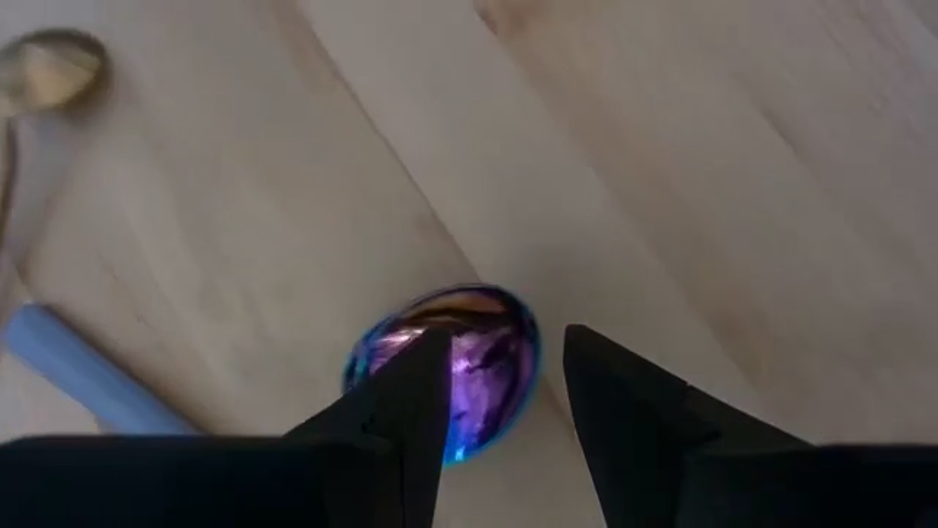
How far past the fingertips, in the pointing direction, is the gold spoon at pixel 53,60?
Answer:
The gold spoon at pixel 53,60: 0.084 metres.
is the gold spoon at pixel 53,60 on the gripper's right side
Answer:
No
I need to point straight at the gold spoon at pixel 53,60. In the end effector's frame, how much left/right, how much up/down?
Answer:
Shift 0.158 metres left and 0.067 metres up.
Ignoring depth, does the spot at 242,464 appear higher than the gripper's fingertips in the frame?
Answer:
No.
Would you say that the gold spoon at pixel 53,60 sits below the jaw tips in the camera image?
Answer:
No.
